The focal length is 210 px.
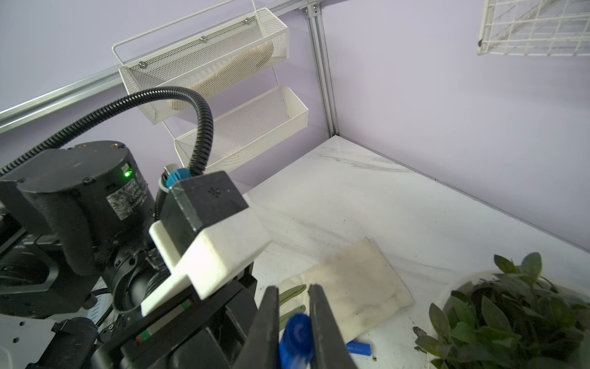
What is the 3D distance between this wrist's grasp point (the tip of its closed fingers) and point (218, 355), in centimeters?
6.0

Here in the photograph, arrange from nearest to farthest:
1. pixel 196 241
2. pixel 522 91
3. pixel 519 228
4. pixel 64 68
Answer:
pixel 196 241, pixel 522 91, pixel 519 228, pixel 64 68

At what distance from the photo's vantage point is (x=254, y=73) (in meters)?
0.46

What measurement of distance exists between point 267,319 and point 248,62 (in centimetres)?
45.0

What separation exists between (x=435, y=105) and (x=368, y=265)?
329 millimetres

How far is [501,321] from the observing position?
144mm

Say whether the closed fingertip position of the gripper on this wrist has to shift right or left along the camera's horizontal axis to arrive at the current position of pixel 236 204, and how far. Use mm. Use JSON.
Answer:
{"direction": "left", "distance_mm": 26}

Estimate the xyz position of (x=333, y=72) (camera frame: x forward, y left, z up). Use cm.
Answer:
(64.3, -13.2, 30.9)

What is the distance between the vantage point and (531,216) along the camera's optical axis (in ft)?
1.19

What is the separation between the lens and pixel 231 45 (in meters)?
0.50

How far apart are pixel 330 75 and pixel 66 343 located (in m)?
0.79

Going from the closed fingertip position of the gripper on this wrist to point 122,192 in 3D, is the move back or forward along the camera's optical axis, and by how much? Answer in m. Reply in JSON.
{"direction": "forward", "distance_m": 0.043}

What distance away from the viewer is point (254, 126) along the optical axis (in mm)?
591

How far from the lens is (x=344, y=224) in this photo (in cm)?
46.8

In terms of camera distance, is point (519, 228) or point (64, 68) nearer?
point (519, 228)

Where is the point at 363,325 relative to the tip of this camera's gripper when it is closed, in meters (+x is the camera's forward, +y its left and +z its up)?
(0.218, -0.111, -0.157)

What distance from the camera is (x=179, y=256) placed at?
3.87 inches

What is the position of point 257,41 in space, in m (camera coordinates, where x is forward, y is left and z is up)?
(0.401, 0.065, 0.249)

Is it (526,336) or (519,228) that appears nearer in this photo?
(526,336)

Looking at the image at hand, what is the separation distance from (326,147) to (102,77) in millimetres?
591

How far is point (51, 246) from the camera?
0.15 m

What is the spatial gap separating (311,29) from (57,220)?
0.66 metres

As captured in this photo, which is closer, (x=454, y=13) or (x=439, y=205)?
(x=454, y=13)

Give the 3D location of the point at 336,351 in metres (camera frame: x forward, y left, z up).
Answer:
(0.054, -0.012, -0.042)

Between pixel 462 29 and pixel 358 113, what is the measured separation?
1.032 feet

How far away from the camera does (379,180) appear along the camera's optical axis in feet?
1.74

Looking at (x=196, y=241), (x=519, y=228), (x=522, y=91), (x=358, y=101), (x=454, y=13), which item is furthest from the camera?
(x=358, y=101)
